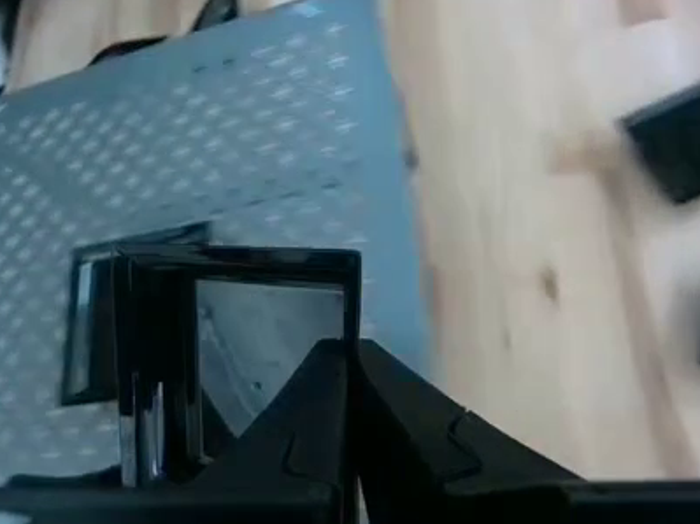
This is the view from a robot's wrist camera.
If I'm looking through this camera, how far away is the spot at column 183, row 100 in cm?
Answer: 24.9
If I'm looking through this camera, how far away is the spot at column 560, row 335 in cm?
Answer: 32.7
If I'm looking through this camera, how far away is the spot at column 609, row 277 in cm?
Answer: 33.1
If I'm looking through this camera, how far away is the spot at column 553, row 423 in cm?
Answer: 31.2
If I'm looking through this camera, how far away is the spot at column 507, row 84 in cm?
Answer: 38.9
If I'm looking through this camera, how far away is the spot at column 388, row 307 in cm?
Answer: 19.5
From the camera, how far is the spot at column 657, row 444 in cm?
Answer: 29.7
